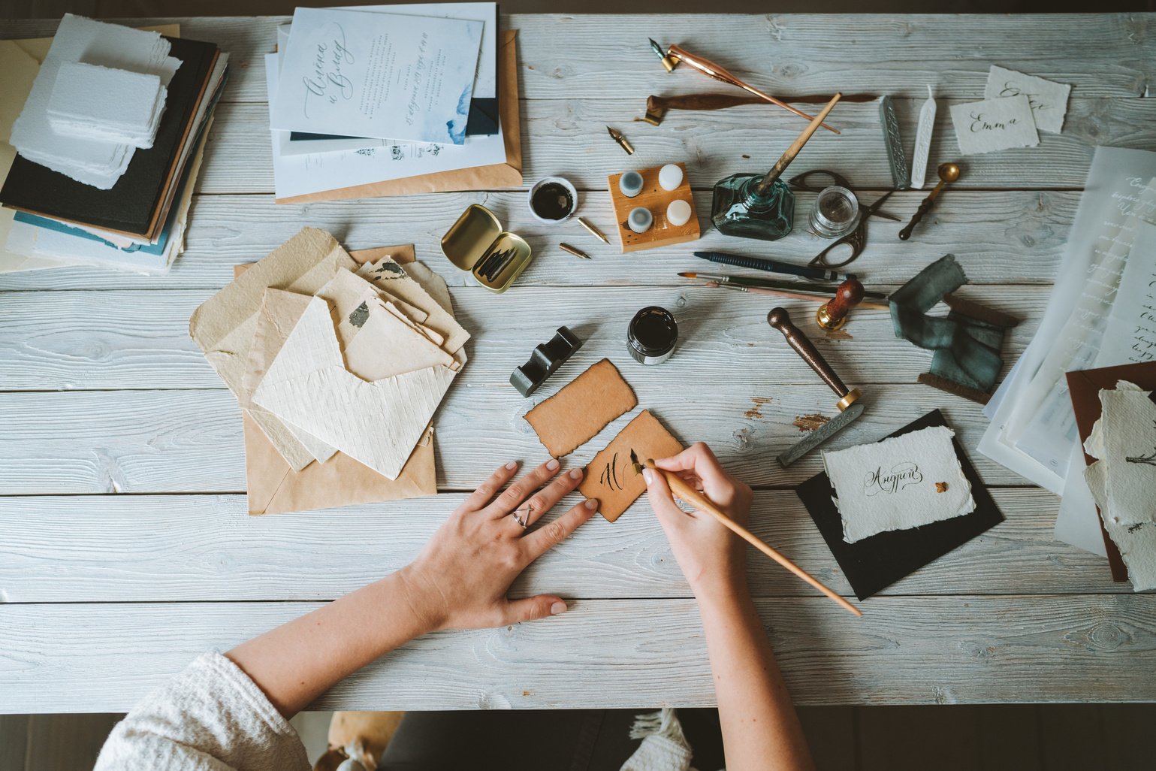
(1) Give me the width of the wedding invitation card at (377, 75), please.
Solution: ~10.7cm
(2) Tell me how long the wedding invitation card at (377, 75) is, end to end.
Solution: ~16.5cm
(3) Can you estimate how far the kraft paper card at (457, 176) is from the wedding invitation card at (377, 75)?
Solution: ~11.1cm
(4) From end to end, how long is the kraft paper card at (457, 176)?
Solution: ~22.1cm
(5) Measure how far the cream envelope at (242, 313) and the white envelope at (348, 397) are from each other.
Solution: ~12.0cm
